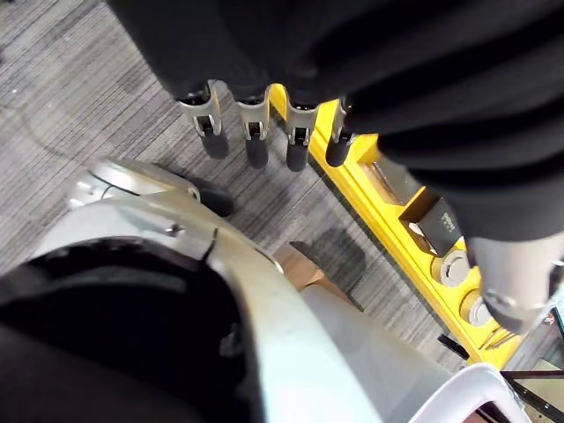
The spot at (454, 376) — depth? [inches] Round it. 10 in
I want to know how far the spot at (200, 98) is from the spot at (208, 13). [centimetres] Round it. 5 cm
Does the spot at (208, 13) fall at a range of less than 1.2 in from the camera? no
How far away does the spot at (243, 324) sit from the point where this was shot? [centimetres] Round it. 10 cm
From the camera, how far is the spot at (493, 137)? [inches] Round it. 3 in
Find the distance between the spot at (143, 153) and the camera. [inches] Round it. 21 in
